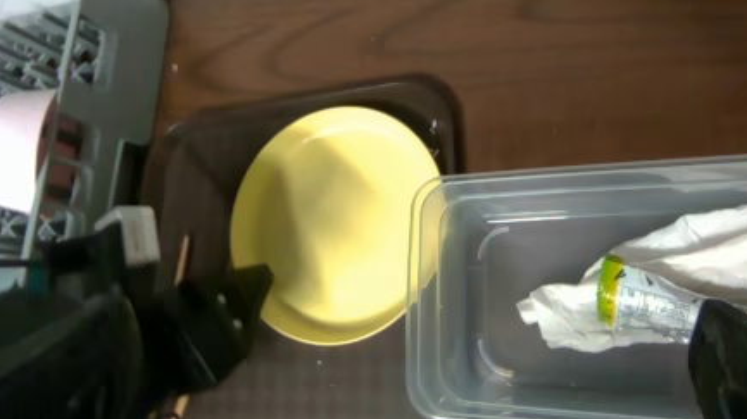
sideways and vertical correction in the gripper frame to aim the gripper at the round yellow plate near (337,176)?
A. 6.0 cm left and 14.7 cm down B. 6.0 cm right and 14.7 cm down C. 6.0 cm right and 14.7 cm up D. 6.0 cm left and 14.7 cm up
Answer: A
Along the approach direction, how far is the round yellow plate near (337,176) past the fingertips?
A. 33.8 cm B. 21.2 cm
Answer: A
